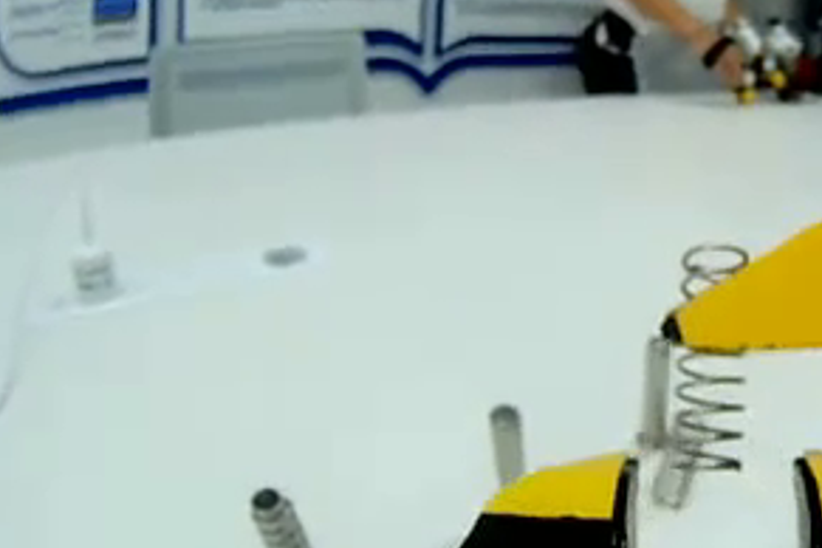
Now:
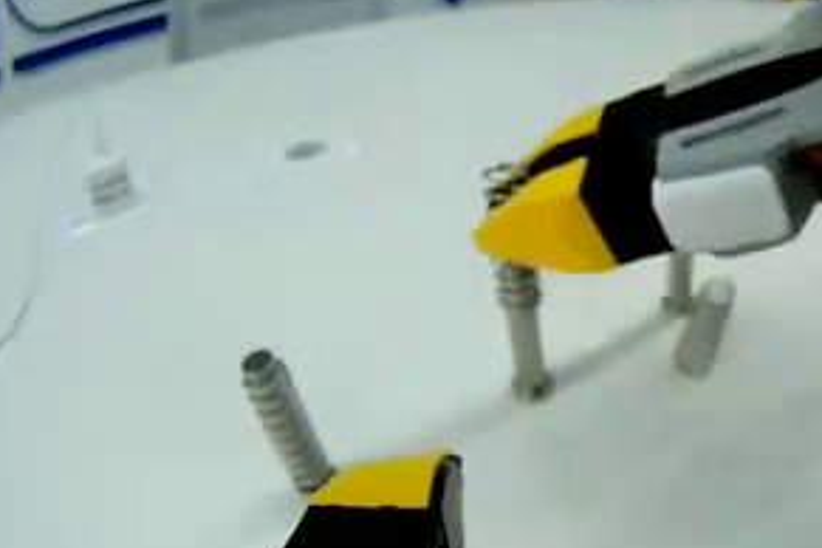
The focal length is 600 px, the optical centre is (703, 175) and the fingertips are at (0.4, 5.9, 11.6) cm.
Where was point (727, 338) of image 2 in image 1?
[702, 469]
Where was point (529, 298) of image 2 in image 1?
[514, 435]
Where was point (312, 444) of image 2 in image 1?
out of view
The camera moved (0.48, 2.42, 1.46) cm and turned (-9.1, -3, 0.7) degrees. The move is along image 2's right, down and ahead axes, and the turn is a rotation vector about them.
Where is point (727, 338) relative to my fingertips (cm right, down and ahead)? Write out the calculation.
Match in image 1: (702, 469)
Lens distortion: too large to triangulate
Depth by eye ≈ 25.6 cm
Right of the camera = (x − centre x) × depth ÷ focal length = (727 − 703) × 25.6 ÷ 600 = 1.0 cm
Down from the camera = (y − centre y) × depth ÷ focal length = (338 − 175) × 25.6 ÷ 600 = 7.0 cm
From the fingertips = (right, down, depth) − fingertips = (1.0, 7.0, 25.6) − (0.4, 5.9, 11.6) = (0.6, 1.1, 14.0) cm
If I closed now, would that point be between the fingertips? no
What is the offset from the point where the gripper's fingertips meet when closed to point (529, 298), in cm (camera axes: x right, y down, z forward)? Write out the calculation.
Match in image 1: (514, 435)
Lens distortion: too large to triangulate
Depth by eye ≈ 19.5 cm
Right of the camera ≈ -5.9 cm
Down from the camera ≈ 4.2 cm
From the fingertips = (right, down, depth) − fingertips = (-5.9, 4.2, 19.5) − (0.4, 5.9, 11.6) = (-6.3, -1.7, 7.9) cm
If I closed now, would that point be between the fingertips? no
